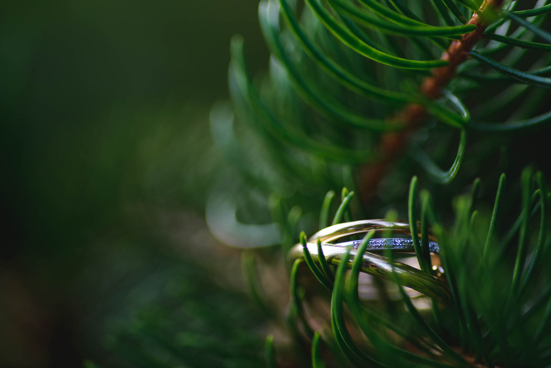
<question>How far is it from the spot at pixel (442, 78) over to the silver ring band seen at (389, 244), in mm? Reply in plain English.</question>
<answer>The distance separating the spot at pixel (442, 78) and the silver ring band seen at (389, 244) is roughly 33 millimeters.</answer>
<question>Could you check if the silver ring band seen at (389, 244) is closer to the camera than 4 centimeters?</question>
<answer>no</answer>
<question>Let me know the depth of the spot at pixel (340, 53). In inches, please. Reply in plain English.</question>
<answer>The spot at pixel (340, 53) appears at a camera distance of 3.6 inches.</answer>
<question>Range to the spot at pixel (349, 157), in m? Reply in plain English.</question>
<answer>From where the picture was taken, the spot at pixel (349, 157) is about 0.085 meters away.</answer>
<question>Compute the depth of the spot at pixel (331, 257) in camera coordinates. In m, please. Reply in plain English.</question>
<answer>Relative to the camera, the spot at pixel (331, 257) sits at a depth of 0.061 meters.</answer>
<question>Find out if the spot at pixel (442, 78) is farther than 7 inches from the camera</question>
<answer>no</answer>
